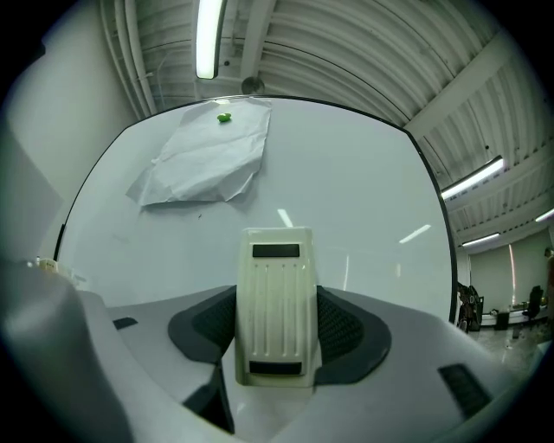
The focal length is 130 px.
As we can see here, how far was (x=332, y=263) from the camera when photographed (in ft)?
0.368

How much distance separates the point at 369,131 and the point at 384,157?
81 millimetres

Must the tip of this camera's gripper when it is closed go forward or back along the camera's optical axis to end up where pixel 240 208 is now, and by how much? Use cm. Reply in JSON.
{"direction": "forward", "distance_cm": 2.8}

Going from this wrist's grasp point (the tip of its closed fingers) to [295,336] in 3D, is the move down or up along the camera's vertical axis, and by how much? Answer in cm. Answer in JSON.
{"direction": "down", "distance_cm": 3.0}

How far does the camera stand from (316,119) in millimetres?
211

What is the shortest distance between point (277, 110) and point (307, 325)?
0.341 m

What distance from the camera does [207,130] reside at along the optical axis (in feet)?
0.661

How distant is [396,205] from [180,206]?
0.273m

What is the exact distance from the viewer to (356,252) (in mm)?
116

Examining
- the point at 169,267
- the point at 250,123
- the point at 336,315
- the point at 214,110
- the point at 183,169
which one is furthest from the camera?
the point at 214,110

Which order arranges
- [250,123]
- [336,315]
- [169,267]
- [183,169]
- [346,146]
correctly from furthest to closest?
1. [250,123]
2. [346,146]
3. [183,169]
4. [169,267]
5. [336,315]

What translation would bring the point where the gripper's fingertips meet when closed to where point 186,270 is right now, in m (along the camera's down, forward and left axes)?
(-0.004, 0.003, 0.083)

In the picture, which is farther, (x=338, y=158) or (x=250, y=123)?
(x=250, y=123)

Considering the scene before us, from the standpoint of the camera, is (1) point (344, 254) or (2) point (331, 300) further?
(1) point (344, 254)

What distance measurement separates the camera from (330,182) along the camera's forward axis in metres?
0.148

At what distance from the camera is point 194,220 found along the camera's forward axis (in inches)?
5.12

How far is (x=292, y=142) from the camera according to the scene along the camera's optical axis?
0.585 ft

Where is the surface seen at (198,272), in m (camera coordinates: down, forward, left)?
(0.050, 0.109, 0.075)

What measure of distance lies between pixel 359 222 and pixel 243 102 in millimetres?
357

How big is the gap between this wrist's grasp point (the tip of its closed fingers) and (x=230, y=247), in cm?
4.8

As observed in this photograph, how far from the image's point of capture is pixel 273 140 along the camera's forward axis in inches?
7.05

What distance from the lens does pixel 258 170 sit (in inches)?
5.91

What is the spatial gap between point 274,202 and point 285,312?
0.332ft

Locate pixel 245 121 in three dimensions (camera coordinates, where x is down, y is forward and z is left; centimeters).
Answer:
(-18.5, 20.7, 6.0)

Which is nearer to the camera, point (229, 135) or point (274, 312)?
point (274, 312)

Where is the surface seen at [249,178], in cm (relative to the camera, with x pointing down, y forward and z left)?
(-4.6, 13.9, 3.1)

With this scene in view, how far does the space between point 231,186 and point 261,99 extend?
0.291 meters
